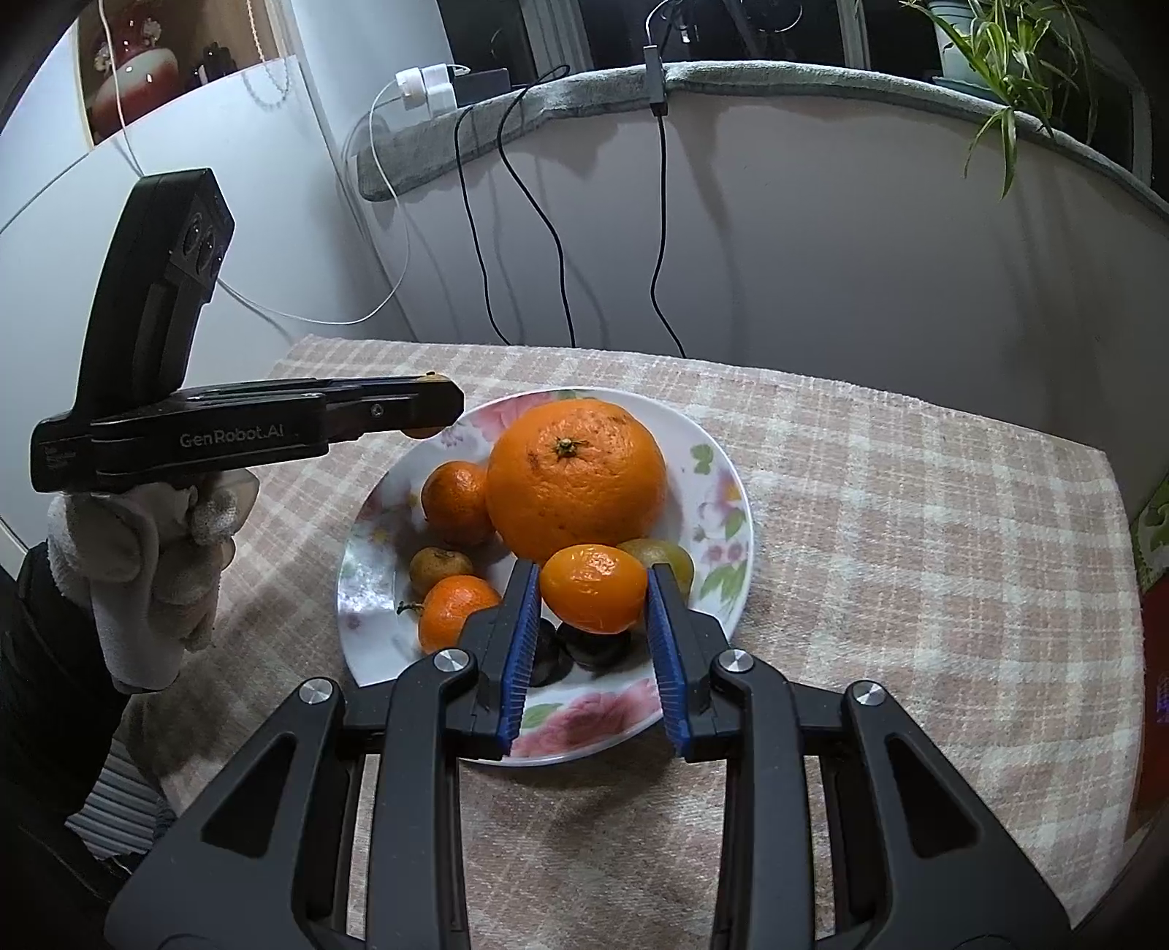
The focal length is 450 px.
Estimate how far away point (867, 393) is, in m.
0.231
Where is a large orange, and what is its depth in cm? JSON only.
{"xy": [574, 473], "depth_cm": 15.4}
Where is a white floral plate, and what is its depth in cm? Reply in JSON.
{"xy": [574, 717], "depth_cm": 12.9}
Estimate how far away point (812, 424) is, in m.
0.225
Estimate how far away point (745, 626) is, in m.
0.162
